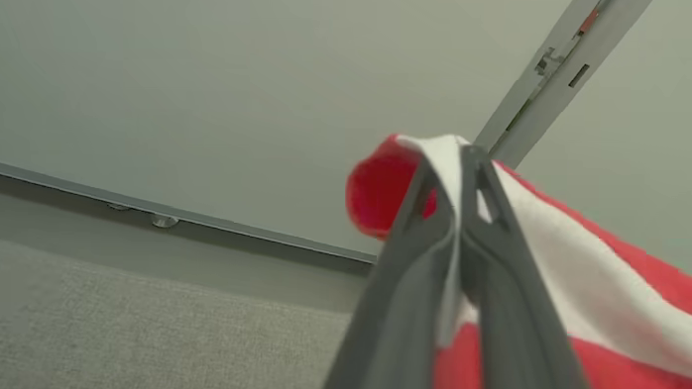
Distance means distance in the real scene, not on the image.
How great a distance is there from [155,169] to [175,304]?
0.369 m

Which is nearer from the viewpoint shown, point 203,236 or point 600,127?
point 600,127

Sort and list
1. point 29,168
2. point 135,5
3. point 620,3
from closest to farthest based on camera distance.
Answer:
point 620,3, point 135,5, point 29,168

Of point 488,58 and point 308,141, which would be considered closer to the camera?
point 488,58

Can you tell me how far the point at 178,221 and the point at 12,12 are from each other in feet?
1.005

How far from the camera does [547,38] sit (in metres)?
0.492

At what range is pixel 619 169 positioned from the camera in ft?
1.970

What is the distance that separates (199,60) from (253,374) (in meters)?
0.362

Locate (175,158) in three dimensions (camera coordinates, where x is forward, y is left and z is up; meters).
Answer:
(0.643, 0.206, 0.046)

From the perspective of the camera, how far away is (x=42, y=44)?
0.552m

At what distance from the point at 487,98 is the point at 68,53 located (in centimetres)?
46.2

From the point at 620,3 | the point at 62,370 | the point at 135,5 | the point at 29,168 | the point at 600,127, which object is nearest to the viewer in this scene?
the point at 62,370

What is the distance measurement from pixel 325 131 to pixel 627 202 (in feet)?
1.419

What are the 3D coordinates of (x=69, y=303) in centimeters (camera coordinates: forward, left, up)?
(30.4, 15.0, -5.9)

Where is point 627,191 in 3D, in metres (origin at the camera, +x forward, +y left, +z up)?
(0.624, -0.391, 0.000)

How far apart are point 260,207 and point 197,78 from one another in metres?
0.199

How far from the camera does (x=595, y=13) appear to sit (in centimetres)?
46.9

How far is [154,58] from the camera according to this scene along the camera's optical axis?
0.553m

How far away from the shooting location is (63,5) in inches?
20.50

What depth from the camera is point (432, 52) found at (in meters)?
0.518

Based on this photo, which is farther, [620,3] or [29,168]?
[29,168]

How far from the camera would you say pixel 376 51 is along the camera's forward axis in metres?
0.523

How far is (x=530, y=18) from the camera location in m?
0.480
